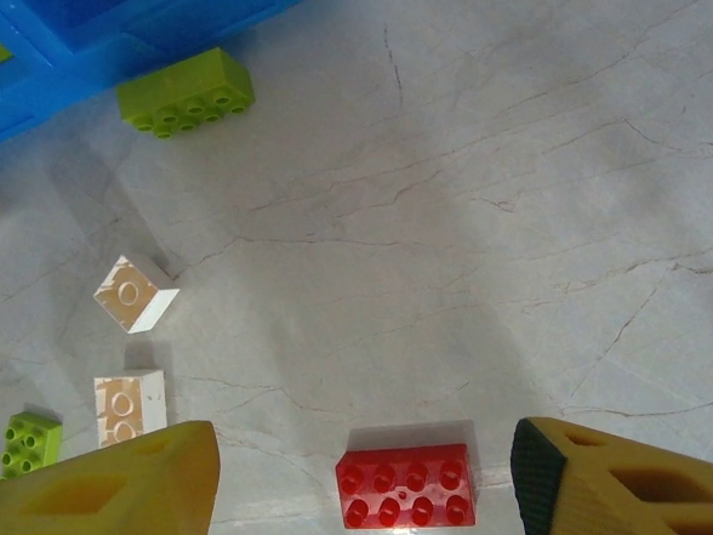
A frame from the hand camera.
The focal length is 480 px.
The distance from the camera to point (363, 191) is 249 mm.
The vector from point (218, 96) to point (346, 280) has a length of 114 mm.
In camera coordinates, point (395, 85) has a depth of 244 mm.
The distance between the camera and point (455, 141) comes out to 237 mm.
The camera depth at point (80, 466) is 72 mm.
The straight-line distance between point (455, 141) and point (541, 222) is 58 mm.
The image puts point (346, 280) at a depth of 252 mm.
